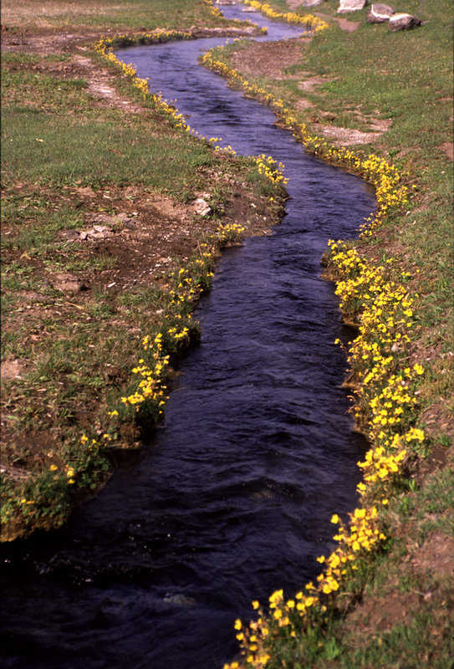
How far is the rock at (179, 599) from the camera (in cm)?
659.0
